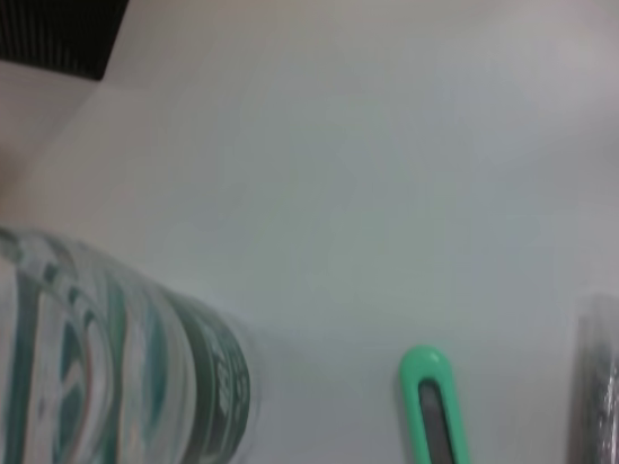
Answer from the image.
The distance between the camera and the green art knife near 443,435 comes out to 0.21 meters.
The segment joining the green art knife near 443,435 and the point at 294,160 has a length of 0.10 meters.
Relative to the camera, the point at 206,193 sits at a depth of 0.24 meters.
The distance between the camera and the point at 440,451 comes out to 0.21 meters.
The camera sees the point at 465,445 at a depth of 0.21 meters.
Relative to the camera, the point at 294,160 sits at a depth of 0.24 meters.
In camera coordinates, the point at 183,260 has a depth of 0.23 meters.
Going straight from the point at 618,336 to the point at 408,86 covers 0.10 meters.
